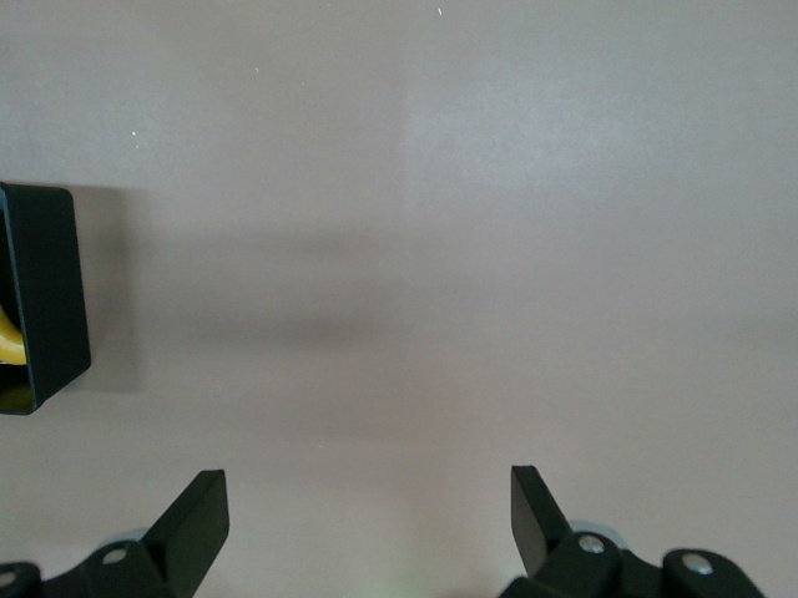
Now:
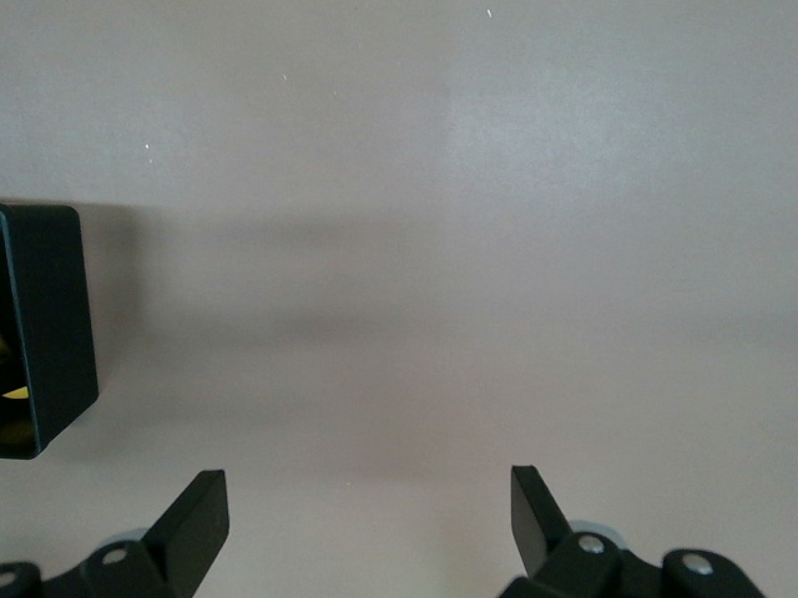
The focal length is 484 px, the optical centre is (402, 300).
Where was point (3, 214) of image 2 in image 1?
[3, 192]
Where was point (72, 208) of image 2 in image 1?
[67, 190]
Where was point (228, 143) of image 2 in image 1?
[207, 131]
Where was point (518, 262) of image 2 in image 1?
[472, 238]
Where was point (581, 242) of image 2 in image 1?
[530, 220]
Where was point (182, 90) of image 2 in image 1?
[165, 82]
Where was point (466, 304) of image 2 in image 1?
[426, 278]
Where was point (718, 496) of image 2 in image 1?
[664, 458]
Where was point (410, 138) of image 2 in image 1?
[372, 125]
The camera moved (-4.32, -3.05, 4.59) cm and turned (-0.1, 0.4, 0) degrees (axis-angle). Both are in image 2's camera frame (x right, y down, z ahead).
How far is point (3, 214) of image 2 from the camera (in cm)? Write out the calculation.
Same point in image 1: (3, 192)
Lens distortion: small
Corrected for the turn = (3, 192) rotated by (0.1, -0.4, 0) degrees = (-3, 190)
Shift in y = 190 - 214 = -24 px
Pixels from centre = 190 - 300 = -110 px
Depth = (focal length * move down - pixels from centre * move ahead) / shift = (484 * (-3.05) - (-110) * 4.59) / (-24) = (-1476.2 - (-504.9)) / (-24) = -971.3 / (-24) = 40.5 cm
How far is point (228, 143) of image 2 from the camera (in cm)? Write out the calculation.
Same point in image 1: (207, 131)
Lens distortion: small
Corrected for the turn = (207, 131) rotated by (0.1, -0.4, 0) degrees = (203, 130)
Shift in x = 203 - 228 = -25 px
Pixels from centre = 203 - 402 = -199 px
Depth = (focal length * move right - pixels from centre * move ahead) / shift = (484 * (-4.32) - (-199) * 4.59) / (-25) = (-2090.88 - (-913.41)) / (-25) = -1177.47 / (-25) = 47.1 cm
